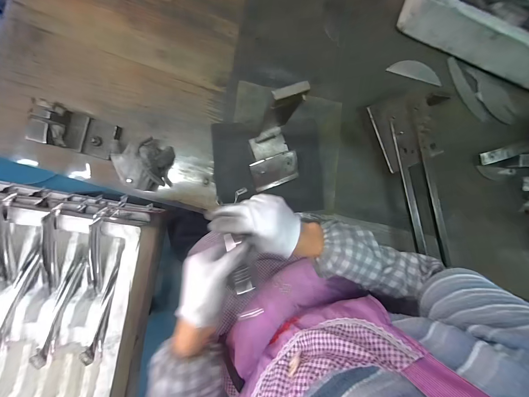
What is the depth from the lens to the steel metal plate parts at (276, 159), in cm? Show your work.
Edge pixels: (263, 131), (282, 184)
Real span across the line of sight ≈ 10.3 cm
Apparent span = √((282 − 263)² + (184 − 131)²) = 56 px
Focal length ≈ 230 px
Depth = focal length × real span ÷ apparent span = 230 × 10.3 ÷ 56 = 42.3 cm
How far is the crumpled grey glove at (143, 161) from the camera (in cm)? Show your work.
Edge pixels: (110, 159), (175, 159)
Real span across the line of sight ≈ 11.1 cm
Apparent span = 175 − 110 = 65 px
Depth = focal length × real span ÷ apparent span = 230 × 11.1 ÷ 65 = 39.3 cm
